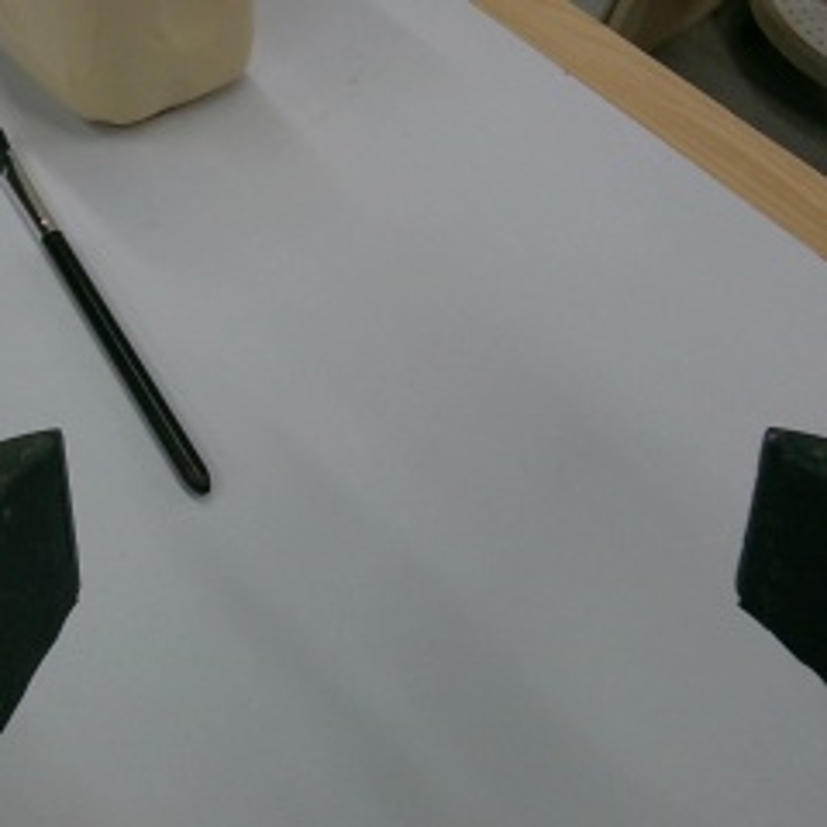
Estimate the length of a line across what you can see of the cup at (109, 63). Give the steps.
True size ~ 8.4 cm
Endpoints: (15, 63), (246, 63)
Size in pixels = 246 - 15 = 231 px
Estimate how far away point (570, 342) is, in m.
0.263
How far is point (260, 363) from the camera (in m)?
0.234
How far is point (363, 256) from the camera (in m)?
0.266
